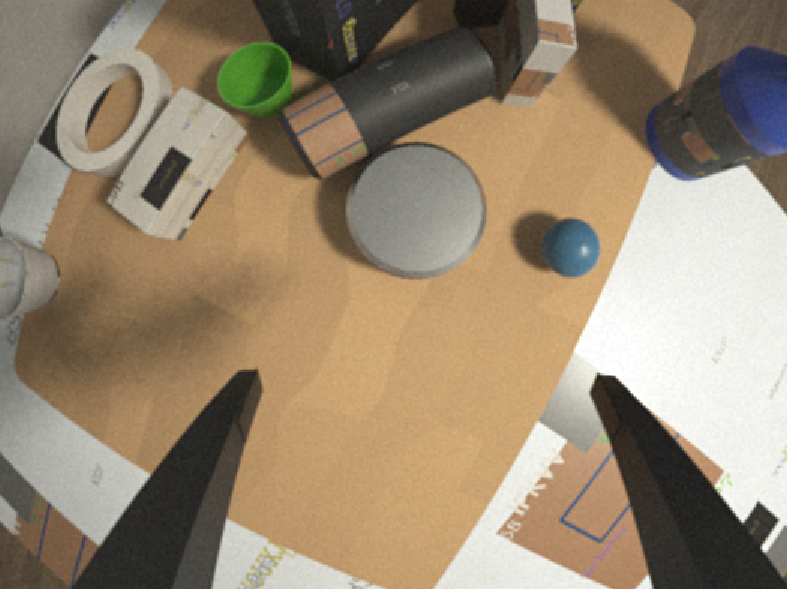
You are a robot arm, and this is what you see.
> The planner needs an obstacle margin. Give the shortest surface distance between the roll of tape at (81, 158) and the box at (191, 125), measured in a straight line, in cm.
2.5 cm.
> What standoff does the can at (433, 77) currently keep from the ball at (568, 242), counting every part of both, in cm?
9.4 cm.
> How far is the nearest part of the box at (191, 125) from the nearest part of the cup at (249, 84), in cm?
0.6 cm.
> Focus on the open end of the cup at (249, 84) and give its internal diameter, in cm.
4.7 cm.
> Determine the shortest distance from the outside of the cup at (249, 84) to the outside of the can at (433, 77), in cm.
0.9 cm.
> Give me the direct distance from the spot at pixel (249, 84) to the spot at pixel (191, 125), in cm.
6.7 cm.
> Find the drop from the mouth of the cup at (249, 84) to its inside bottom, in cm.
3.4 cm.
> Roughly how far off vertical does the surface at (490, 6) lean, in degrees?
0 deg.
